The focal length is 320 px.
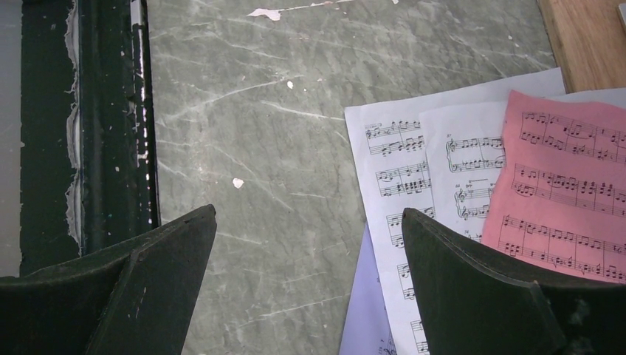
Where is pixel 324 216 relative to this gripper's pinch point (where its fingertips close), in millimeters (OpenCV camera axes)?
(11, 17, 136)

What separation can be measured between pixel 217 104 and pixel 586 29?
0.36 metres

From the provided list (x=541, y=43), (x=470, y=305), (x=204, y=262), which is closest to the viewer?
(x=470, y=305)

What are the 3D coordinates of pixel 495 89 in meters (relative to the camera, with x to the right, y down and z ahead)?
(0.169, -0.082, 0.303)

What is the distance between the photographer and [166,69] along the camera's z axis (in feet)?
1.03

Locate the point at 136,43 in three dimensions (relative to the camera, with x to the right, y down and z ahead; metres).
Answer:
(-0.184, -0.133, 0.319)

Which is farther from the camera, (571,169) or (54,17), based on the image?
(54,17)

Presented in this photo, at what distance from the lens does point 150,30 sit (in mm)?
323

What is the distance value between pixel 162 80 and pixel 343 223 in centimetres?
22.4

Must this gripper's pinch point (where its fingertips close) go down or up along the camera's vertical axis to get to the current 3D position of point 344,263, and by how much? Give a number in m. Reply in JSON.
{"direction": "down", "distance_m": 0.057}

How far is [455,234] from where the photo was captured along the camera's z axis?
107 mm

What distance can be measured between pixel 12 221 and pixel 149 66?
0.606ft

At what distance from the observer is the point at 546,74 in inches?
11.88

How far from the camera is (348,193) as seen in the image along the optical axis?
28.9cm

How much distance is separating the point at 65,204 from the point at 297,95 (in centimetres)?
23.1

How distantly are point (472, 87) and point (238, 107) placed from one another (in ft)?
0.74

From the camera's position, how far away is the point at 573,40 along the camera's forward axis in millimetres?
306

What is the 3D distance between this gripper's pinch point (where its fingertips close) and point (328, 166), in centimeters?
14.8

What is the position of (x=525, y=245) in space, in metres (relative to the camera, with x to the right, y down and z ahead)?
(0.172, 0.057, 0.264)

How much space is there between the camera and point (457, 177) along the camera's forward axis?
28.4cm

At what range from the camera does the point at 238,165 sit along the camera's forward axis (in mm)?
295

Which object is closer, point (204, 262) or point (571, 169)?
point (204, 262)

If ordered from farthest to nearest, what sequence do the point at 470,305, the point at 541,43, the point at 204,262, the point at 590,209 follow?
the point at 541,43 → the point at 590,209 → the point at 204,262 → the point at 470,305

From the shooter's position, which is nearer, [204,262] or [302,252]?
[204,262]

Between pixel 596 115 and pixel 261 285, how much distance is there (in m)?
0.33

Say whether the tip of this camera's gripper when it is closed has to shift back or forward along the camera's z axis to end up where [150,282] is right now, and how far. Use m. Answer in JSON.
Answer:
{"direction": "back", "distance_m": 0.055}

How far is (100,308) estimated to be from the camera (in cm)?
7.4
